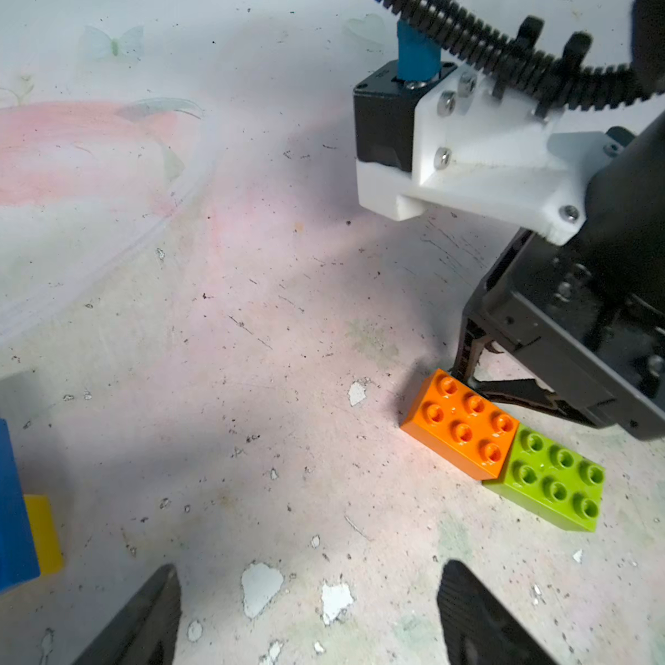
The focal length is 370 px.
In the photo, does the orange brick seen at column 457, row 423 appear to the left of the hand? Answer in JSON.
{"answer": false}

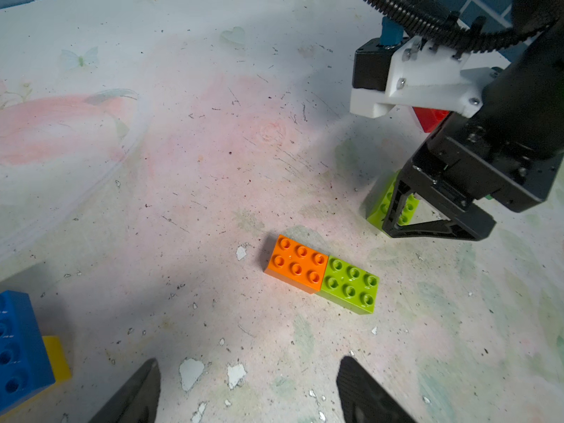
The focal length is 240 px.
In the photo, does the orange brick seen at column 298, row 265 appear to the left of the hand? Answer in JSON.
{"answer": false}

